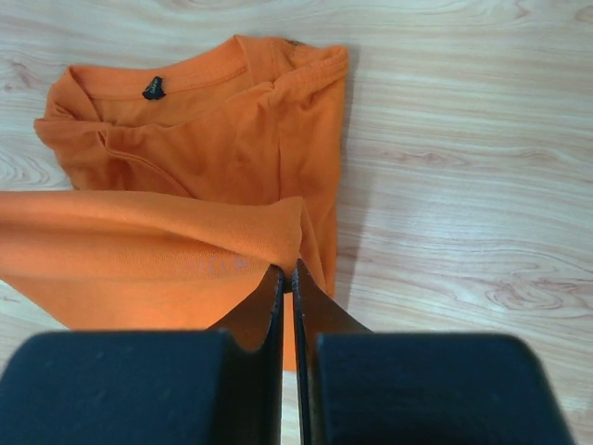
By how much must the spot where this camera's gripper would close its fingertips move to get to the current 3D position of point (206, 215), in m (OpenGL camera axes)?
(-0.036, 0.023, -0.006)

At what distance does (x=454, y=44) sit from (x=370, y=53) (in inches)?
2.02

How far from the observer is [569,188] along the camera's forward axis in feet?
0.719

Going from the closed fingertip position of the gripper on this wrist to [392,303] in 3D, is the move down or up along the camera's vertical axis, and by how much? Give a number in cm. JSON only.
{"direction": "down", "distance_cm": 3.9}

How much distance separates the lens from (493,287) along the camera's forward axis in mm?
240

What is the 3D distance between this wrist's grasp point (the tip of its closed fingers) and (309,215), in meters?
0.097

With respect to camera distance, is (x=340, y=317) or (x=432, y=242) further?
(x=432, y=242)

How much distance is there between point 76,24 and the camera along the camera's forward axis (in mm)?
278

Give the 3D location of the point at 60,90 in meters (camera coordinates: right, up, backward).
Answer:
(-0.179, 0.101, -0.274)

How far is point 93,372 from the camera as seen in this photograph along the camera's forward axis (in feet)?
0.103

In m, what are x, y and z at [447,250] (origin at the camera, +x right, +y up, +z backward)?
(0.106, -0.020, -0.243)

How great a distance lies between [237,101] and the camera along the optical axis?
246mm

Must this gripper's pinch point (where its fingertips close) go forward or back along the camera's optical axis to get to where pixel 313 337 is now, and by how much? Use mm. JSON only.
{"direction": "back", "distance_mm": 78}

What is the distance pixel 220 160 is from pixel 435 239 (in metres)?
0.161

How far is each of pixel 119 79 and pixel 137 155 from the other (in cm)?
6.2

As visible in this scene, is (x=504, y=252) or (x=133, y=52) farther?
(x=133, y=52)

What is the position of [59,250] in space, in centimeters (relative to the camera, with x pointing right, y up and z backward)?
(-10.9, -1.4, -16.6)

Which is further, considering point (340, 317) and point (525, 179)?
point (525, 179)

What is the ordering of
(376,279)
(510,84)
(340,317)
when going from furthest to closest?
(376,279)
(510,84)
(340,317)

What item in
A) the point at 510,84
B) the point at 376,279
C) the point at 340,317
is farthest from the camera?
the point at 376,279

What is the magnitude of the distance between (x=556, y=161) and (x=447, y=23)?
4.27 inches

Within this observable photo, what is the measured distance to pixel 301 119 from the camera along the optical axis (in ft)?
0.782

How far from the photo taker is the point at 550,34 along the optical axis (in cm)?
20.7

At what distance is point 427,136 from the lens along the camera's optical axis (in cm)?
23.3

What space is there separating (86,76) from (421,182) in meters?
0.263

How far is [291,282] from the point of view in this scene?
11.9 cm

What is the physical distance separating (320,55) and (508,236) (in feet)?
0.557
